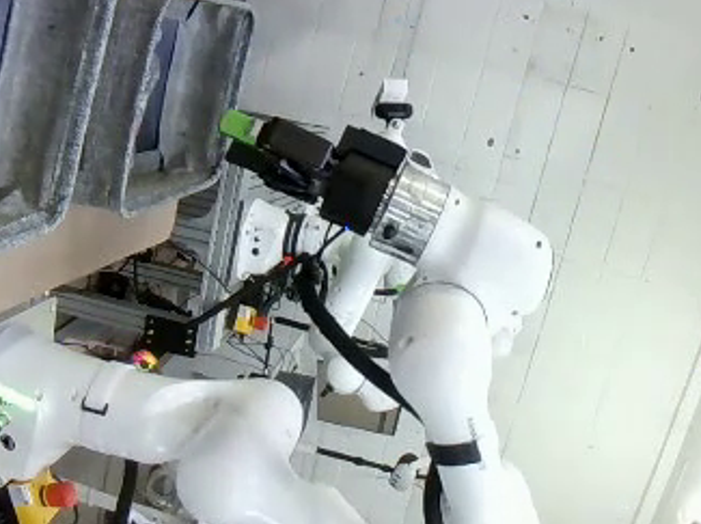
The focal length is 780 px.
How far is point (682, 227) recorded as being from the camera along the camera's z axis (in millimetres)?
3536

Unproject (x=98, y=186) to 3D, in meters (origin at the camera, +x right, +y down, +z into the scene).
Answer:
(-0.235, -0.073, 0.703)

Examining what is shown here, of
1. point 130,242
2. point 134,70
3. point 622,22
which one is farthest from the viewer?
point 622,22

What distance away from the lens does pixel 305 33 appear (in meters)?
3.636

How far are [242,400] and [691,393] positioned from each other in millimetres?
3375

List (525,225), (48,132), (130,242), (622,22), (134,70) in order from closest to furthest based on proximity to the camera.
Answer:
(48,132) → (134,70) → (525,225) → (130,242) → (622,22)

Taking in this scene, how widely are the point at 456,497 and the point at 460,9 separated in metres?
3.192

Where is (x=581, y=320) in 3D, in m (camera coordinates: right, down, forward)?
(1.125, 0.275, 3.696)

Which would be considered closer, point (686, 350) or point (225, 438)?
point (225, 438)

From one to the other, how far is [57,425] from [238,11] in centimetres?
54.3

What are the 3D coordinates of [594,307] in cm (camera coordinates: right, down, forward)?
(118.4, 20.9, 367.6)

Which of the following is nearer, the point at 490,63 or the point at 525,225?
the point at 525,225

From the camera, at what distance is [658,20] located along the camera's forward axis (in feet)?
11.132

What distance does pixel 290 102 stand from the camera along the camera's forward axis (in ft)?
12.109

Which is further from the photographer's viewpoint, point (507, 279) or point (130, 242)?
point (130, 242)

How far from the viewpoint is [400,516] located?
377.8cm

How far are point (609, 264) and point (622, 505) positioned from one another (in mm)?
1325

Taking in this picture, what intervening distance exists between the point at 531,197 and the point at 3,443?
305.2 centimetres

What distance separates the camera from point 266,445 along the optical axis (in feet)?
2.784

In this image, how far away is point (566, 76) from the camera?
11.532 feet

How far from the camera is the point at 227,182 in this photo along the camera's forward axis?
1976 millimetres

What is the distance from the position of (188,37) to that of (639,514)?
377.0 centimetres

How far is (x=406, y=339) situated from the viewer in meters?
0.691
